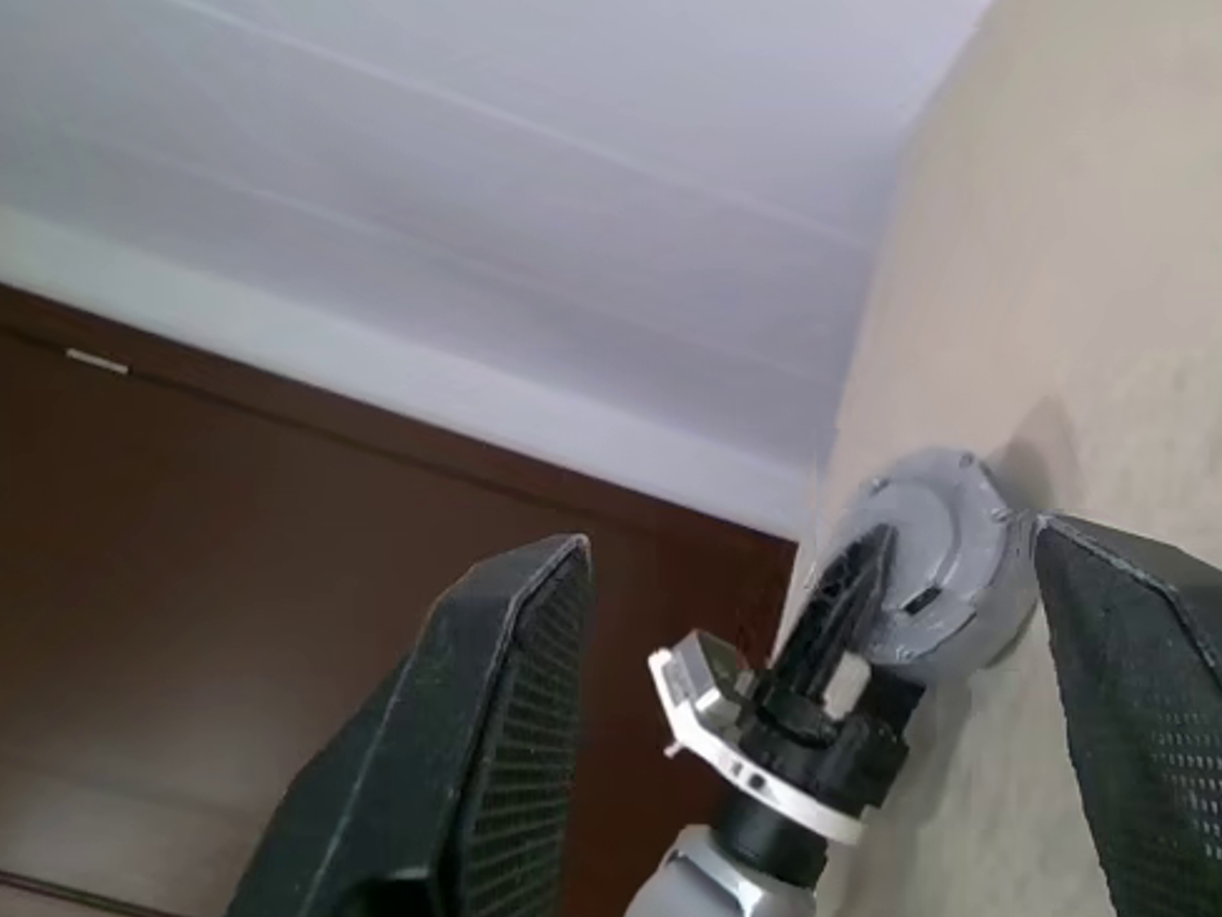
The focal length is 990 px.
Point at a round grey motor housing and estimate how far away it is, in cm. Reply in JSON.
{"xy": [962, 595], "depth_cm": 33.6}
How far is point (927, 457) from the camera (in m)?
0.384
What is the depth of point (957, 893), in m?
0.319
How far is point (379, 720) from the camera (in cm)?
6.8
